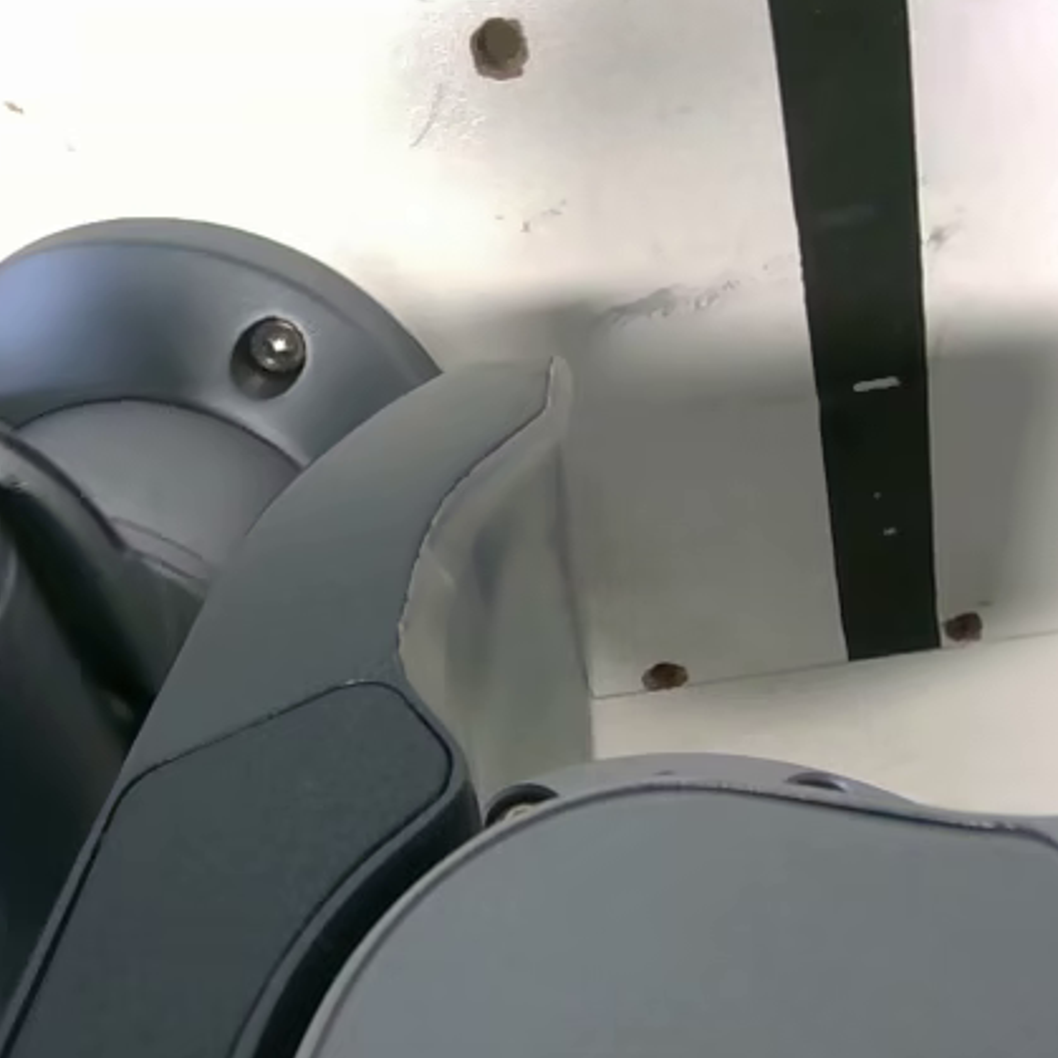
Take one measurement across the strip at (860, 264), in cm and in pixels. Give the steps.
Actual size ≈ 2.0 cm
Endpoints: (802, 268), (923, 261)
Size in pixels = sqrt((923 - 802)^2 + (268 - 261)^2) = 121 px
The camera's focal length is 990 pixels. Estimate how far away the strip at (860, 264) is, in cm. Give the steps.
Depth = focal length * actual size / size in pixels = 990 * 2.0 / 121 = 16.4 cm
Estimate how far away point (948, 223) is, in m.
0.163
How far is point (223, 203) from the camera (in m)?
0.163
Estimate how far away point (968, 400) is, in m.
0.181
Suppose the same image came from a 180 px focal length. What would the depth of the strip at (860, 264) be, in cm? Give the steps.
Depth = focal length * actual size / size in pixels = 180 * 2.0 / 121 = 3.0 cm
